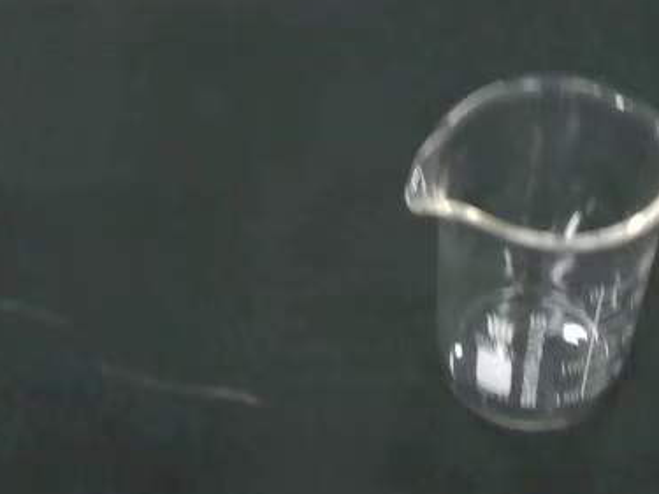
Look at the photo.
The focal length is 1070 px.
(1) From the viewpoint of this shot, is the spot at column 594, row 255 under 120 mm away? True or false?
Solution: false
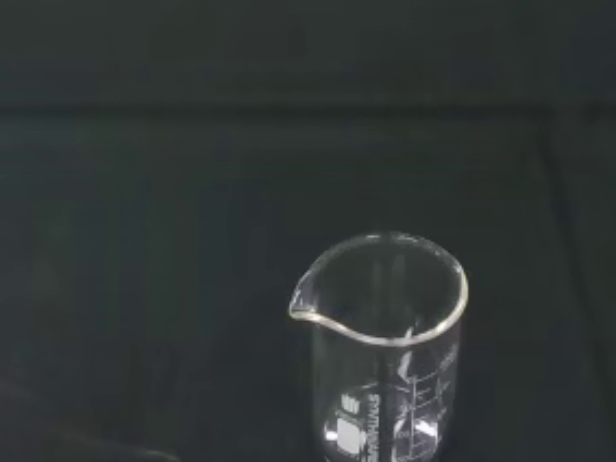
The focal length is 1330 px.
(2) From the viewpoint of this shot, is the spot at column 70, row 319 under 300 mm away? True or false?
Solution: false
